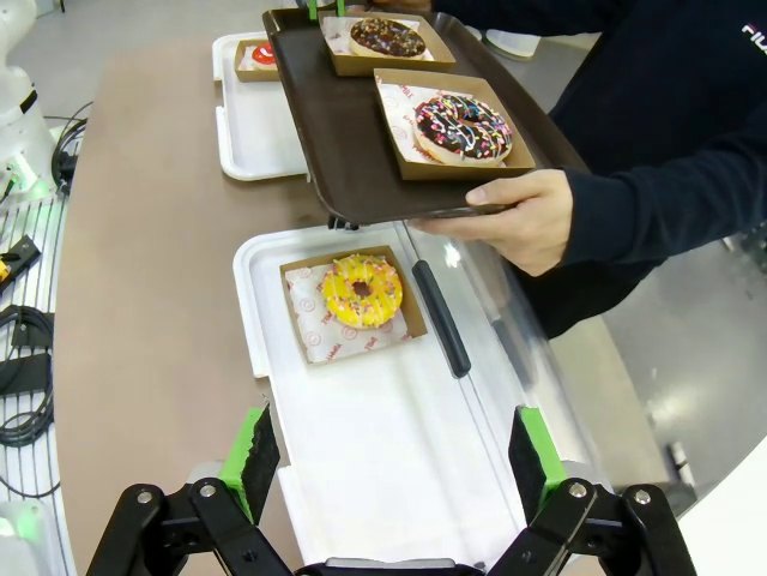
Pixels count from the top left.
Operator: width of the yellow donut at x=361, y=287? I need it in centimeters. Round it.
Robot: 9
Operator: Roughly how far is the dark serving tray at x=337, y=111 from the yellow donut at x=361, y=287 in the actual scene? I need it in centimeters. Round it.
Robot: 20
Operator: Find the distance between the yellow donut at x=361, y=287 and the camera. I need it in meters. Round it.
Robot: 0.51
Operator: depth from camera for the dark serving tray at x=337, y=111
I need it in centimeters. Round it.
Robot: 40
